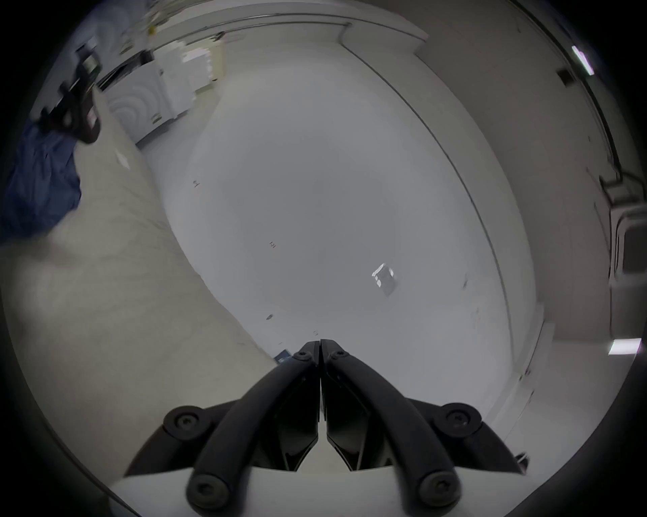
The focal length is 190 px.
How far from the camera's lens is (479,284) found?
173.9 centimetres

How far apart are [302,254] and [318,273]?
0.151 metres

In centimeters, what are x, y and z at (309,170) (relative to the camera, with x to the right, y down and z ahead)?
(-10.1, -60.9, 123.1)

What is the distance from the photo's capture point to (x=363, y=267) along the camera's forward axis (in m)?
1.296

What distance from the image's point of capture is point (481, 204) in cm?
175.6

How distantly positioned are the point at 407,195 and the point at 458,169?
3.385ft

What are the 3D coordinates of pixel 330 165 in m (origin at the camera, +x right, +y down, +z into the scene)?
(0.048, -0.677, 1.281)

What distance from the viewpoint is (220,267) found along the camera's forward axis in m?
1.021

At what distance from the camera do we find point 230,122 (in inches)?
42.56

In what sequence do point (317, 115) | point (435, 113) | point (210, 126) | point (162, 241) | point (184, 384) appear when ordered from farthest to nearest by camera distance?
point (435, 113), point (317, 115), point (210, 126), point (162, 241), point (184, 384)

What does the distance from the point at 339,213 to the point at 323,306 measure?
62.5 cm

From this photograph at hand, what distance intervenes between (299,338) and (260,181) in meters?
1.031

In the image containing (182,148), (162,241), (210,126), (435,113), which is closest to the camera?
(162,241)

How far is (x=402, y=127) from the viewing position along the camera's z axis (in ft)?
5.127

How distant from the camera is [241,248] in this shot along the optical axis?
1.070 meters

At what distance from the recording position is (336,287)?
1.231m

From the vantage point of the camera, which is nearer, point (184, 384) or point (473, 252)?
point (184, 384)

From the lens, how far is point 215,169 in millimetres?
1043

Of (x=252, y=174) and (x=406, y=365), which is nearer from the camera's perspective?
(x=252, y=174)

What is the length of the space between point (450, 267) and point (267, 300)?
1.633m

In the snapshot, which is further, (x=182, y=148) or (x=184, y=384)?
(x=182, y=148)

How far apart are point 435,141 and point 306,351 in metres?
2.533

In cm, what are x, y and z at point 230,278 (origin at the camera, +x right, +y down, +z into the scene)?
(-54.7, 11.4, 103.5)
